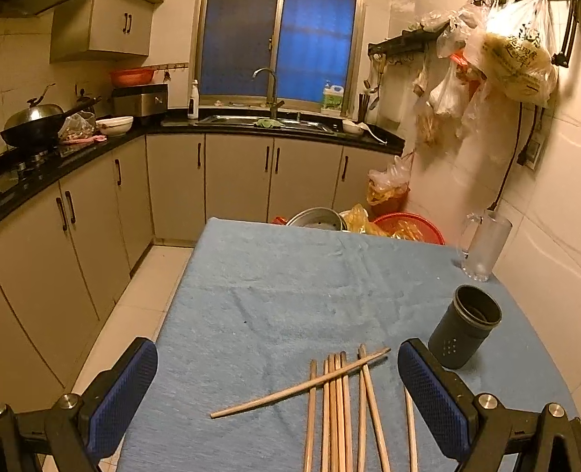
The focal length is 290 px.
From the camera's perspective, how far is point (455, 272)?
570 mm

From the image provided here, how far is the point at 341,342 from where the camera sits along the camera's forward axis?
0.37 metres

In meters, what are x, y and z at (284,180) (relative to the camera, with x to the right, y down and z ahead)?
(-0.030, -0.304, 1.550)

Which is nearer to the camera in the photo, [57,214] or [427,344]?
[427,344]

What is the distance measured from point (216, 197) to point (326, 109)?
99.3 cm

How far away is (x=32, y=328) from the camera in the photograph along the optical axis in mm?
598

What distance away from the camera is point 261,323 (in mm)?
380

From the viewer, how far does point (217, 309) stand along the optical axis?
39.1 centimetres

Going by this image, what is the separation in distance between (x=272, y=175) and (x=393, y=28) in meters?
1.34

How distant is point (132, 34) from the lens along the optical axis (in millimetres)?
1259

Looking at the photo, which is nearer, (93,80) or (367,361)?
(367,361)

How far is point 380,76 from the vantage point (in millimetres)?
1608

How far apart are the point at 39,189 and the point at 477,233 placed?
1198 millimetres

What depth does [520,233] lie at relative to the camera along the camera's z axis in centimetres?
61.7

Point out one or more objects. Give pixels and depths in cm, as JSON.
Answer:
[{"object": "table", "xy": [276, 293], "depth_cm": 44.0}, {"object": "dark cylindrical utensil holder", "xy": [464, 326], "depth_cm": 31.0}]

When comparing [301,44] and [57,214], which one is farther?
[301,44]

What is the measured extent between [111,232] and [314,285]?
3.653 ft

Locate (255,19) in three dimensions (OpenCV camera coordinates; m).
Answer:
(-0.221, -1.533, 1.593)
